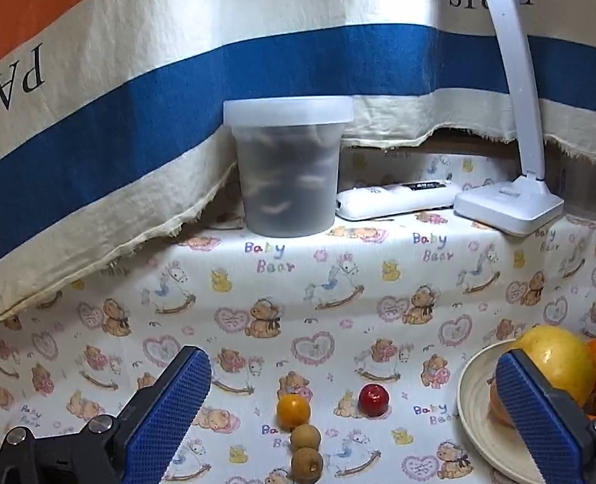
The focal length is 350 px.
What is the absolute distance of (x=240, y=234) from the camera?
0.283 m

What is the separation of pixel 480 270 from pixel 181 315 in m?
0.259

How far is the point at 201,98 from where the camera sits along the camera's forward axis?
233 mm

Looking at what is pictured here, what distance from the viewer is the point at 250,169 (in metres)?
0.263

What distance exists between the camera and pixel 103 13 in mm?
171

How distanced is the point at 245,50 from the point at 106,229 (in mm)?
188

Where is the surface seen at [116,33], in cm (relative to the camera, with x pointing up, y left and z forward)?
(13.5, 12.5, 17.9)

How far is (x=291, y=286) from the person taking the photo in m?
0.268

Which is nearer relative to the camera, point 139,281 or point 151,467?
point 151,467

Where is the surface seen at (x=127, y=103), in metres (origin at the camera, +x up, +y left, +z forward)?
(0.089, 0.114, 0.197)

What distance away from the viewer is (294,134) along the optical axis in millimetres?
239

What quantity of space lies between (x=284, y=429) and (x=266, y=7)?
366 mm

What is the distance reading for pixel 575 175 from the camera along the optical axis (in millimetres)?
307

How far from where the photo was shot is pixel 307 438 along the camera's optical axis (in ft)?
0.761

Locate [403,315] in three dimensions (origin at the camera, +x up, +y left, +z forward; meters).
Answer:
(-0.063, -0.089, 0.286)

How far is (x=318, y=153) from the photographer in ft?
0.837

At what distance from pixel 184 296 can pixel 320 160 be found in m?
0.148

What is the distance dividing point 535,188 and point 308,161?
259mm

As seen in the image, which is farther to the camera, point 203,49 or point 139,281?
point 139,281

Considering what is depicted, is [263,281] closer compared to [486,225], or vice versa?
[263,281]

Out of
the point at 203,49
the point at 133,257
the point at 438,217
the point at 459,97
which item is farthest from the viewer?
the point at 459,97

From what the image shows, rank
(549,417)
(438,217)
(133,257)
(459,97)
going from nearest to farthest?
(549,417), (133,257), (438,217), (459,97)

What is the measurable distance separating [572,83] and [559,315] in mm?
248
